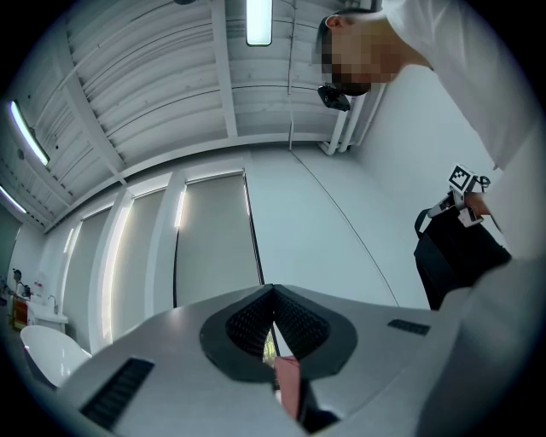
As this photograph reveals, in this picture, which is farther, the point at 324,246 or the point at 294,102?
the point at 294,102

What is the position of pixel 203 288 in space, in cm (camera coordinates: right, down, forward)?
(-52.1, 53.0, 85.6)

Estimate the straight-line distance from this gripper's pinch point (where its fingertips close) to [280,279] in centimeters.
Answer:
69.3

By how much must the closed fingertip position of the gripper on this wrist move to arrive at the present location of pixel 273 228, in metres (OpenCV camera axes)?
(0.007, 0.012, 0.817)

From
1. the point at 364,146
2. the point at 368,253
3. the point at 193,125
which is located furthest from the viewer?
the point at 364,146

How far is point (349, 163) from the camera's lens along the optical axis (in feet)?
4.642

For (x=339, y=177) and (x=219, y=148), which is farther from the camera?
(x=219, y=148)

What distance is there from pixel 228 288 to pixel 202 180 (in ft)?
4.153

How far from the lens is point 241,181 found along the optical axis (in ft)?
4.732

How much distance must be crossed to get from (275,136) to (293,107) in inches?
16.78

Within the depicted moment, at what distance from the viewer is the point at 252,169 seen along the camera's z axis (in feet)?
4.148

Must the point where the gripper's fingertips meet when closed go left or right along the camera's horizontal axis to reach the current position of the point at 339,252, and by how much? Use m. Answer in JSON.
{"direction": "right", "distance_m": 0.465}

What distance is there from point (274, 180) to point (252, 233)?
536mm

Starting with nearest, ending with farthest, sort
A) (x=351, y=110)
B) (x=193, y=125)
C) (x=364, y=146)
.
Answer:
(x=351, y=110)
(x=193, y=125)
(x=364, y=146)

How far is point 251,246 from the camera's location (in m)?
1.040

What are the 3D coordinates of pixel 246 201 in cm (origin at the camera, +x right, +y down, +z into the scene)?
(-24.7, -18.5, 128.4)

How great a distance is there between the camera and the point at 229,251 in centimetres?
101.5

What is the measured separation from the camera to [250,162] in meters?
1.328

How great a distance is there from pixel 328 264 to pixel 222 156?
5.076ft

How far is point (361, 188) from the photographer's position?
117.8 cm

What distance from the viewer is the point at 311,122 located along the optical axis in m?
1.381

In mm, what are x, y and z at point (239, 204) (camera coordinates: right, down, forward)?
(-321, -149, 1266)

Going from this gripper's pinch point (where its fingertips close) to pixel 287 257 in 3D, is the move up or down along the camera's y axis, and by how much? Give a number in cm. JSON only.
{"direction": "down", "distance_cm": 19.5}

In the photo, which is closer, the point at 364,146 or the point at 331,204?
the point at 331,204

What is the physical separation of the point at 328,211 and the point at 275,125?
1.217 m

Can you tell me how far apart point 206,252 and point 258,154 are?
1.206m

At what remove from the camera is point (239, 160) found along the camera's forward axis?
138.8 centimetres
